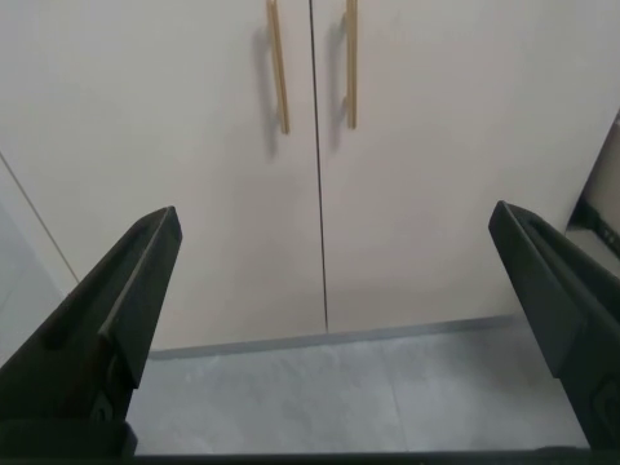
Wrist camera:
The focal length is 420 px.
### In this image, which is closer: the spot at column 446, row 287 or the double cabinet doors located at column 313, row 155?
The double cabinet doors located at column 313, row 155

### what is distance of the spot at column 340, row 344 to the camera
No need to be exact.
Approx. 91 cm

### How far do you reckon the spot at column 446, row 287 is from the double cabinet doors located at column 313, row 155? No need to be exact.
Approx. 37 cm

### the depth at the spot at column 550, row 155? No need to be exact.
Approx. 59 cm

### How far is the spot at column 227, row 103 from me, looking through this camera? No need to be exact.
Approx. 48 cm

